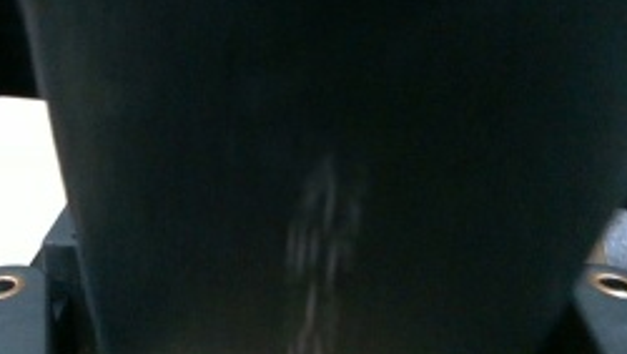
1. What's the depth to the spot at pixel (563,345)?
Estimated at 7.4 centimetres.
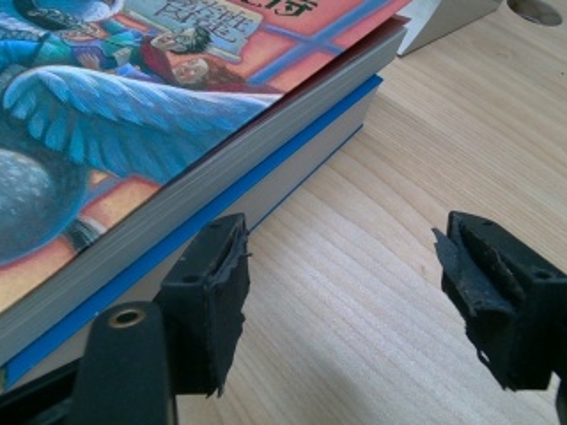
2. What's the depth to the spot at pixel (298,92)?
Estimated at 13.2 centimetres.
